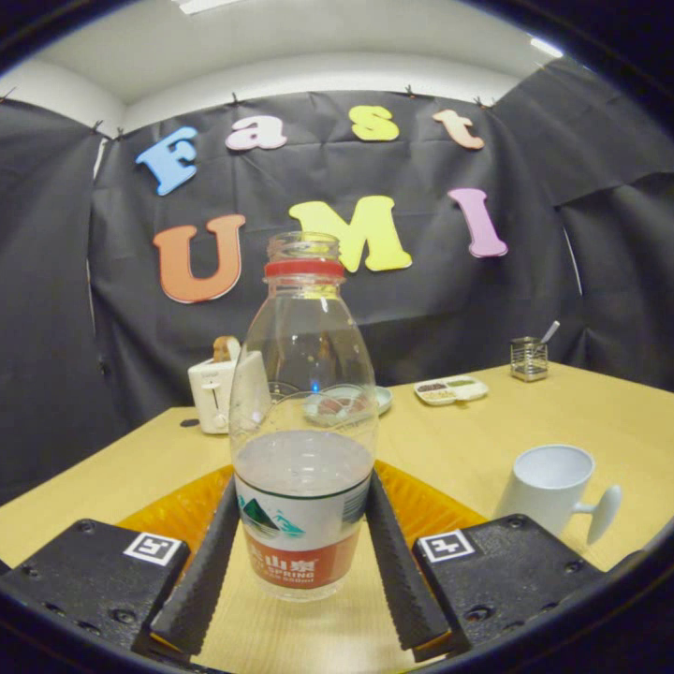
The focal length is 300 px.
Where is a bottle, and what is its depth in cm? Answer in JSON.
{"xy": [301, 403], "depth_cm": 10.2}
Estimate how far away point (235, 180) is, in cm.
86.0
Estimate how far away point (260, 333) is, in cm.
11.0
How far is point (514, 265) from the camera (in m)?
0.794
